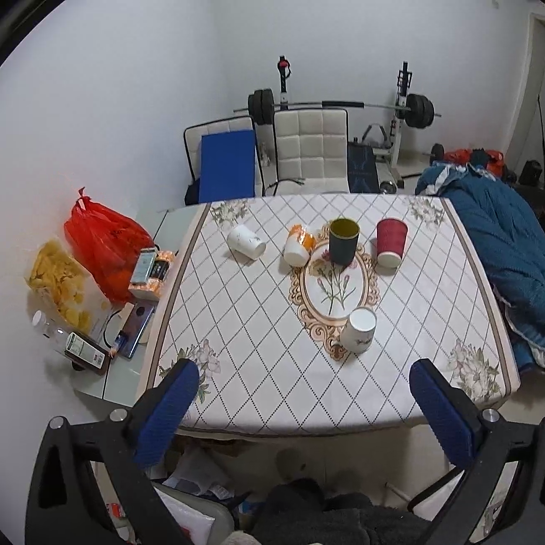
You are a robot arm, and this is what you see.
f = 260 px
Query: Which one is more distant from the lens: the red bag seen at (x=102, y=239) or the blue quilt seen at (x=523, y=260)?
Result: The blue quilt is farther.
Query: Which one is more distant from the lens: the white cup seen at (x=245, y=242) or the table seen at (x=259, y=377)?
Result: The white cup is farther.
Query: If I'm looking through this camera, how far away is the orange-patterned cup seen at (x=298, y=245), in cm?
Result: The camera is 61.1 cm from the orange-patterned cup seen at (x=298, y=245).
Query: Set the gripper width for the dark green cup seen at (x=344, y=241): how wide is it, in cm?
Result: Around 6.8 cm across.
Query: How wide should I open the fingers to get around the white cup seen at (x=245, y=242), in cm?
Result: Just about 6.8 cm.
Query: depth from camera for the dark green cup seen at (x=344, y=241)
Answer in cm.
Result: Roughly 57.6 cm from the viewpoint.
